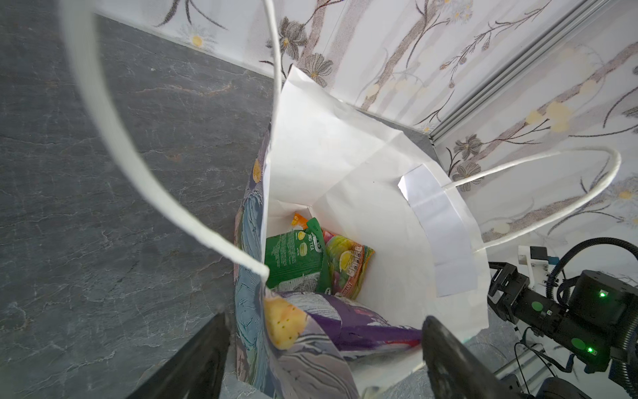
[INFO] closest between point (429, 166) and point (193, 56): point (429, 166)
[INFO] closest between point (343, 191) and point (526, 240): point (343, 191)
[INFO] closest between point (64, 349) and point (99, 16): point (64, 349)
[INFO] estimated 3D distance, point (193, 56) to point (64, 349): 490 mm
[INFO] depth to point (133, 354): 243 mm
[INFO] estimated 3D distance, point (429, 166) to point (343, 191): 118 mm
